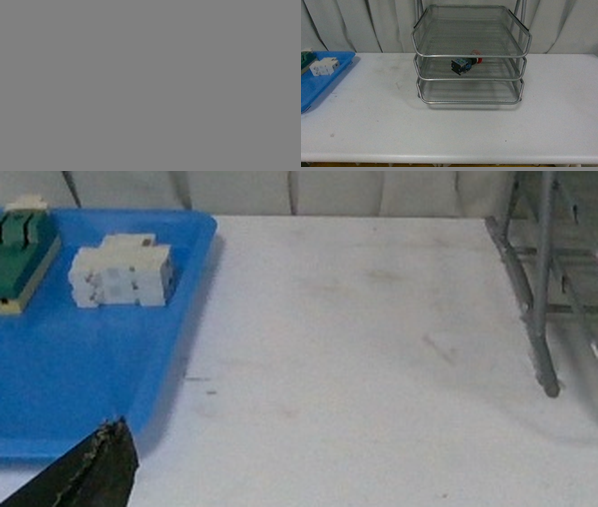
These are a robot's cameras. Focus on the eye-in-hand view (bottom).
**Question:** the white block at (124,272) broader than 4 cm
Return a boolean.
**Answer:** True

